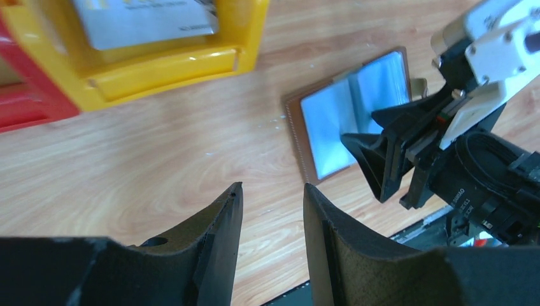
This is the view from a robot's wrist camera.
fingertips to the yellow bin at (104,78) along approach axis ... 55 mm.
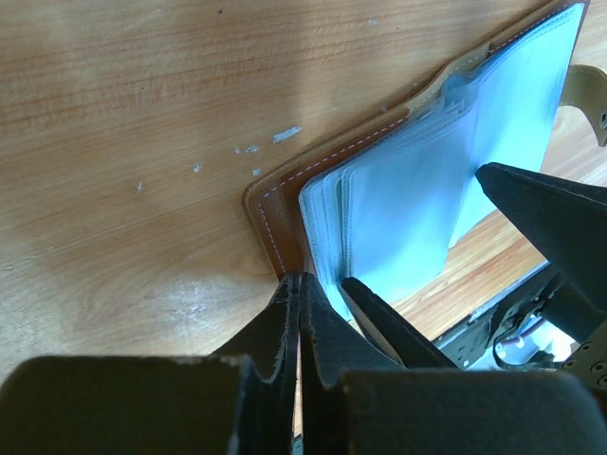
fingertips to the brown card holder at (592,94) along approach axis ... 79 mm.
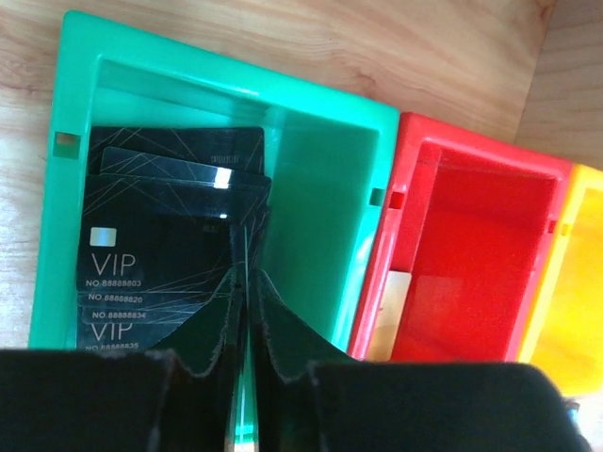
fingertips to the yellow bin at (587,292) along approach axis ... 68 mm.
